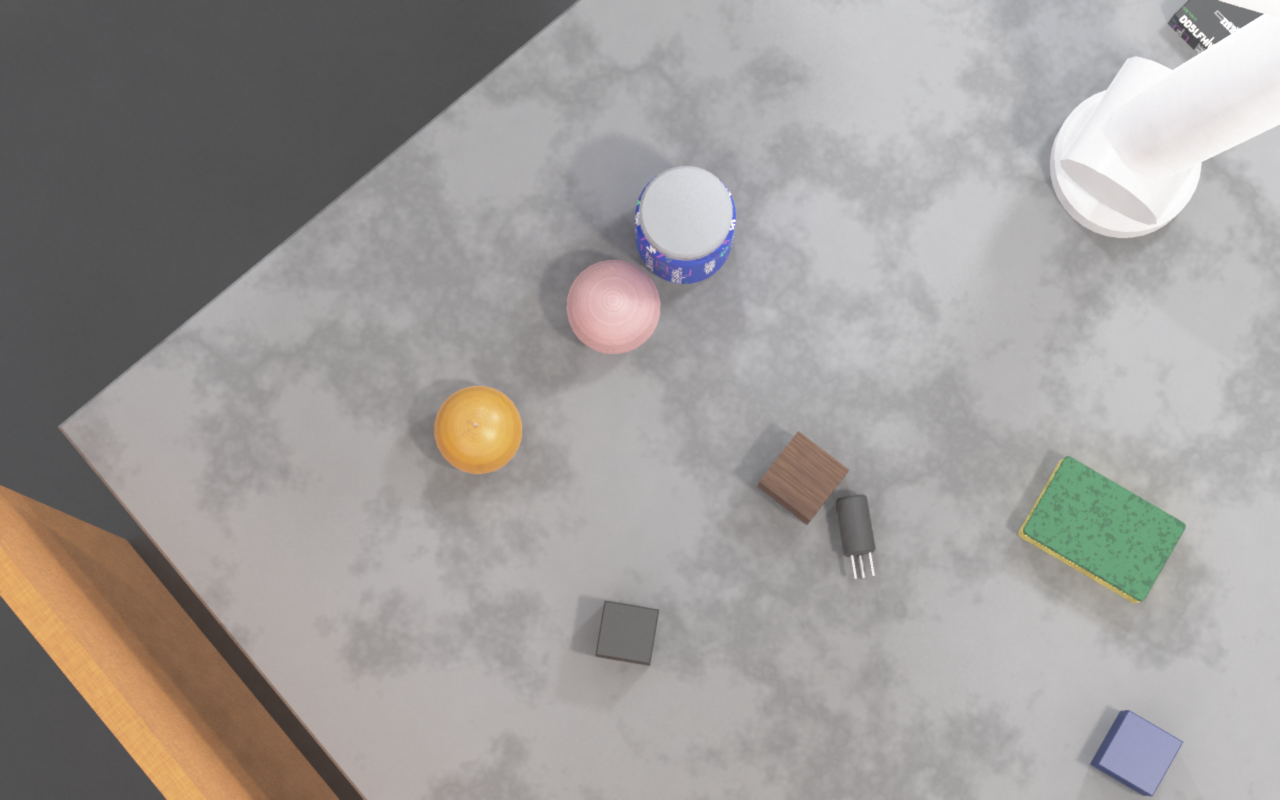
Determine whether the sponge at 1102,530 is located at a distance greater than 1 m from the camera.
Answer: yes
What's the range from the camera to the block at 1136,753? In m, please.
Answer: approx. 2.28 m
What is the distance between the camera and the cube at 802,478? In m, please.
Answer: approx. 2.30 m
